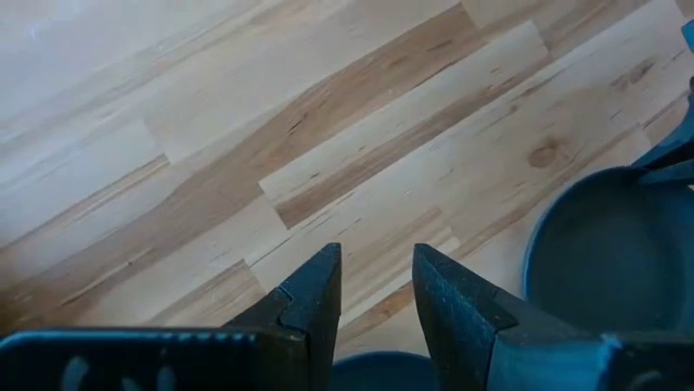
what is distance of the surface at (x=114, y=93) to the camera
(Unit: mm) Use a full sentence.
The camera sees the surface at (x=114, y=93) at a depth of 261 mm.
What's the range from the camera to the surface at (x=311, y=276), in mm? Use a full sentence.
Relative to the camera, the surface at (x=311, y=276) sits at a depth of 80 mm.
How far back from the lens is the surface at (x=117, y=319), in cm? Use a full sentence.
From the lens, the surface at (x=117, y=319) is about 25.4 cm away.
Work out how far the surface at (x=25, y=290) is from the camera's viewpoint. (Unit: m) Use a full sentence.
From where the picture was taken, the surface at (x=25, y=290) is about 0.246 m away.
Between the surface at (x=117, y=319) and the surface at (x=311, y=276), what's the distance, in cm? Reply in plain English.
Straight-line distance, the surface at (x=117, y=319) to the surface at (x=311, y=276): 24.7 cm.
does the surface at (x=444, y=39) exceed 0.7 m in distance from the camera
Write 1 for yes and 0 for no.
0
